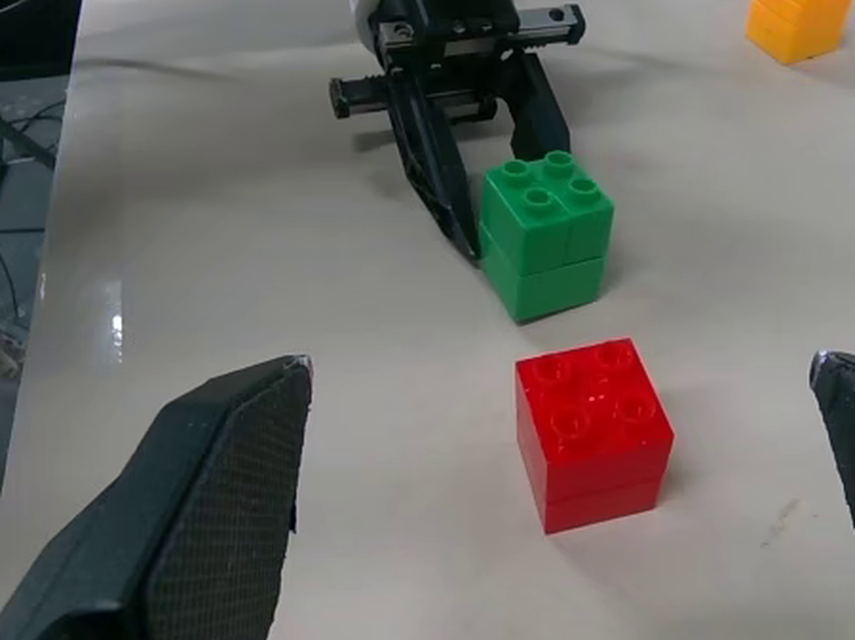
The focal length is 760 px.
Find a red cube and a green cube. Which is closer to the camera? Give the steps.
Red cube: pixel (597, 435), depth ≈ 17.6 cm
Green cube: pixel (546, 211), depth ≈ 21.7 cm
Comparison: 17.6 < 21.7
Closer to the camera: red cube
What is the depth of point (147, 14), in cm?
38.3
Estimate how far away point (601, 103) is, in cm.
32.3
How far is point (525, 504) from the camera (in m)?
0.203
